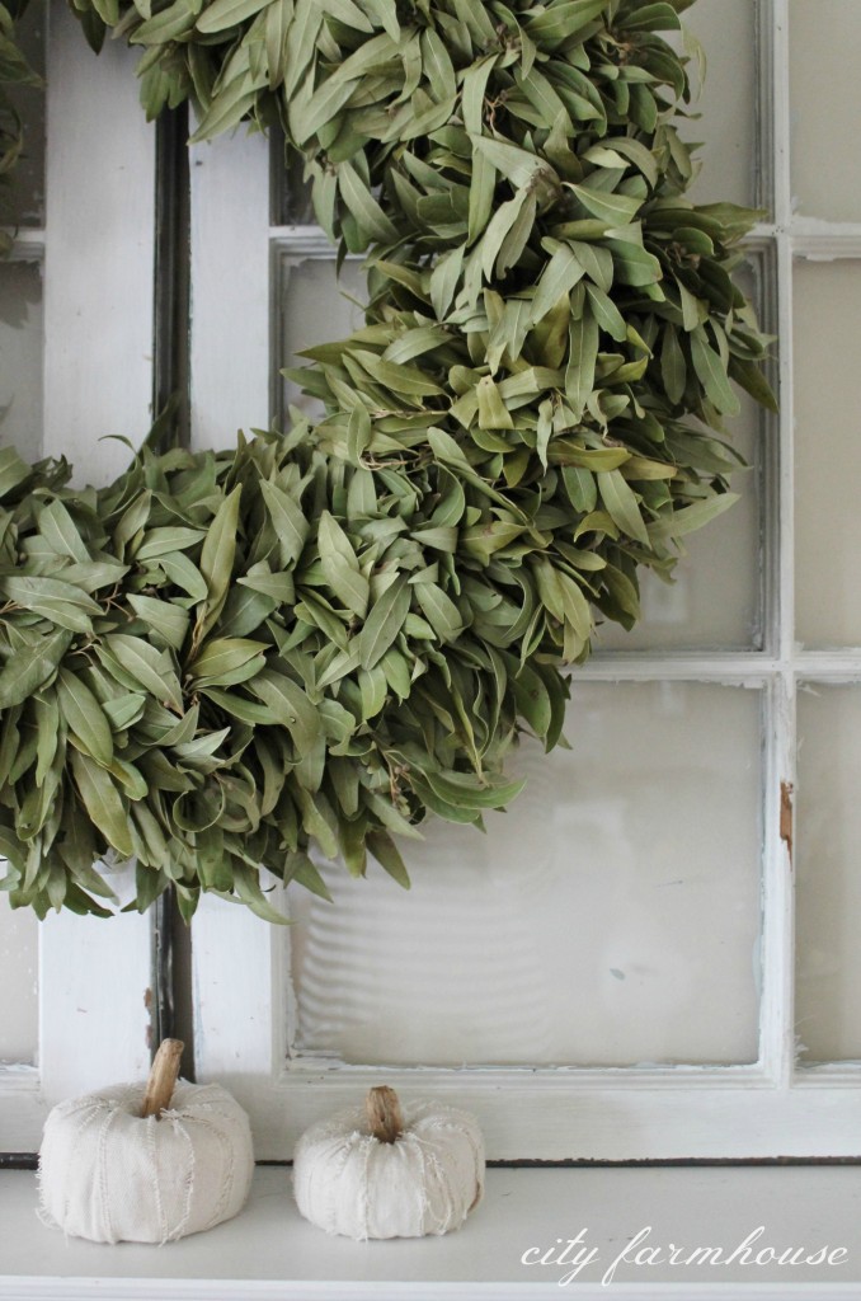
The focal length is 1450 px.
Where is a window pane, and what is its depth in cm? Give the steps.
Pixel: (563, 905)
Edge pixels: (302, 1048), (758, 799)
Span in pixels = √((758 - 302)² + (1048 - 799)²) = 520 px
True span ≈ 28.4 cm
Depth = focal length × true span / span in pixels = 1450 × 28.4 / 520 = 79.2 cm
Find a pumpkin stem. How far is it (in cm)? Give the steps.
Pixel: (163, 1078)
Edge pixels: (151, 1116), (174, 1039)
Span in pixels = √((174 - 151)² + (1116 - 1039)²) = 80 px
True span ≈ 3.8 cm
Depth = focal length × true span / span in pixels = 1450 × 3.8 / 80 = 68.9 cm
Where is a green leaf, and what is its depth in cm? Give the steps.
Pixel: (219, 560)
Edge pixels: (200, 640), (236, 484)
Span in pixels = √((236 - 200)² + (640 - 484)²) = 160 px
True span ≈ 7.4 cm
Depth = focal length × true span / span in pixels = 1450 × 7.4 / 160 = 67.1 cm
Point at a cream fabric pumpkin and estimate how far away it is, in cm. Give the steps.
Pixel: (146, 1164)
Edge pixels: (40, 1178), (253, 1149)
Span in pixels = √((253 - 40)² + (1178 - 1149)²) = 215 px
True span ≈ 10.2 cm
Depth = focal length × true span / span in pixels = 1450 × 10.2 / 215 = 68.8 cm
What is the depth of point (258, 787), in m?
0.690
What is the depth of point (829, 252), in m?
0.786
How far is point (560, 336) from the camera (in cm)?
65.1
